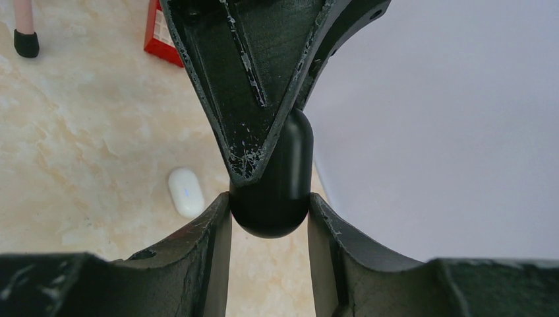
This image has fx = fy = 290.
Pixel (x=283, y=125) appears at a camera distance of 12.4 centimetres.
The distance separating pixel (x=282, y=44) and pixel (x=283, y=125) is roughly 3.3 centimetres.
As for pixel (x=225, y=20) and pixel (x=477, y=96), the farther away is pixel (x=477, y=96).
Measured from the camera, the closer of pixel (x=88, y=176) and pixel (x=282, y=44) is pixel (x=282, y=44).
Taking depth into account, pixel (x=225, y=20) and pixel (x=459, y=150) are 49.5 centimetres apart.
The image puts pixel (x=433, y=37) at a depth of 46.9 centimetres.
Relative to the camera, pixel (x=459, y=150) sits at a depth of 48.0 centimetres.
